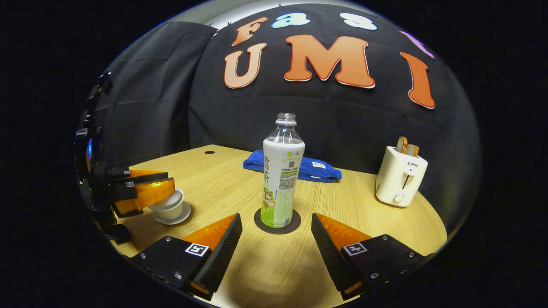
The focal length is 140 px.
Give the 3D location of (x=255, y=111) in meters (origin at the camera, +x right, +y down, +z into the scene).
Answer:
(-0.069, -0.193, 0.469)

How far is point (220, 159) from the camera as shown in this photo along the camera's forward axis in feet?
1.43

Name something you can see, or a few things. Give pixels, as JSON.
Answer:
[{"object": "toaster", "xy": [400, 182]}]

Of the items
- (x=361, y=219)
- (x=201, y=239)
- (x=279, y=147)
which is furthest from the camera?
(x=361, y=219)

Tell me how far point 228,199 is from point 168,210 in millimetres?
117

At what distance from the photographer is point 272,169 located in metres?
0.14

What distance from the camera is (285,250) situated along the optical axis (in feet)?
0.42

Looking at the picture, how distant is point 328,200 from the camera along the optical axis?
241 millimetres

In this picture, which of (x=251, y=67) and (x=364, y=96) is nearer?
(x=364, y=96)

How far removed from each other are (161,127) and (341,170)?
879mm

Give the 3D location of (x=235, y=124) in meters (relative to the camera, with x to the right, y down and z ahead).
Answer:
(-0.164, -0.157, 0.536)

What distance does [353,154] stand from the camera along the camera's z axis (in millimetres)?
362

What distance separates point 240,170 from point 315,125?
0.26 metres

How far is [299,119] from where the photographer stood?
0.40 metres

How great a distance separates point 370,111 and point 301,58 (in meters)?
0.29

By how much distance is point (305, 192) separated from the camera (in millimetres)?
270

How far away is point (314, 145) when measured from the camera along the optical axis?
0.41m

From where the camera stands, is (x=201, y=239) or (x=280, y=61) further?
(x=280, y=61)
